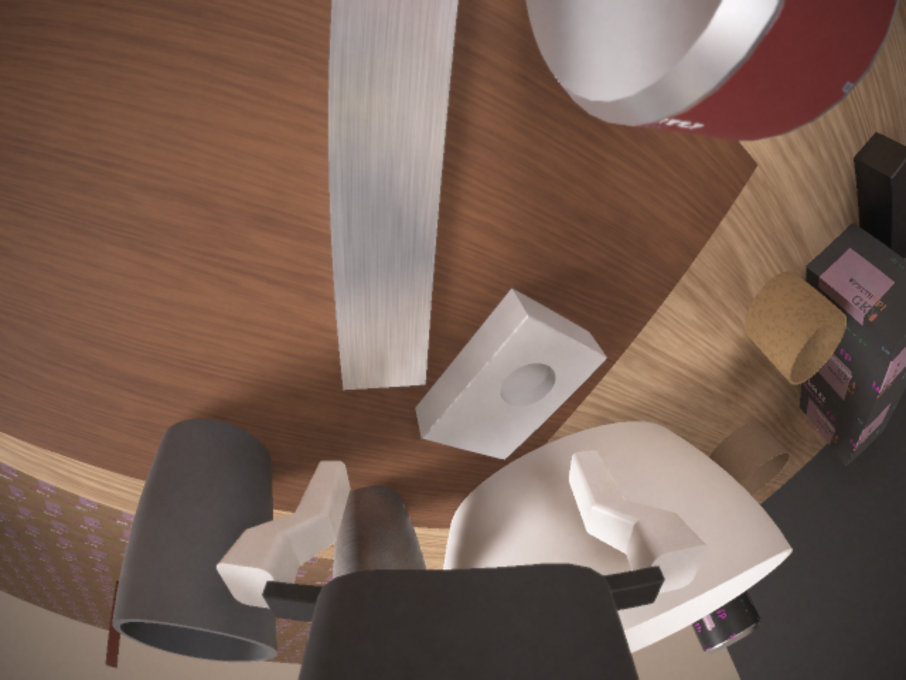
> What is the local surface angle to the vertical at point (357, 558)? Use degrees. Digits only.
4
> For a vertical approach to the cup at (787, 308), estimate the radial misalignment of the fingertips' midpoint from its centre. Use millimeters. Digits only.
182
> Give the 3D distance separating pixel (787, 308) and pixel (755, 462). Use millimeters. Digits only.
135
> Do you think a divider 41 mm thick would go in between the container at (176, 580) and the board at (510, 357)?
yes
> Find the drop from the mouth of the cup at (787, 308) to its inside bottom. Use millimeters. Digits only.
35
